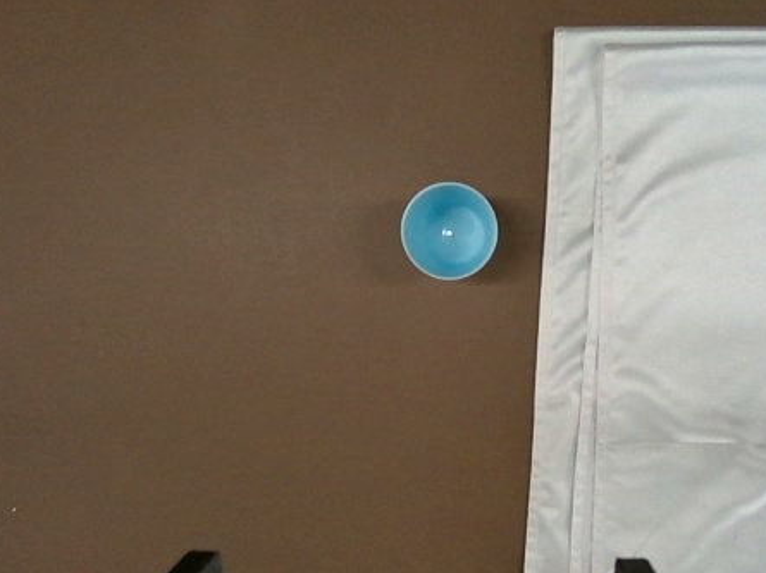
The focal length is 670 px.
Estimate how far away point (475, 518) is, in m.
0.635
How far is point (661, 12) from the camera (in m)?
0.576
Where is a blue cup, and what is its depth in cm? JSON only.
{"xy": [450, 224], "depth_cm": 59.8}
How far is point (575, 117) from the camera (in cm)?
58.9
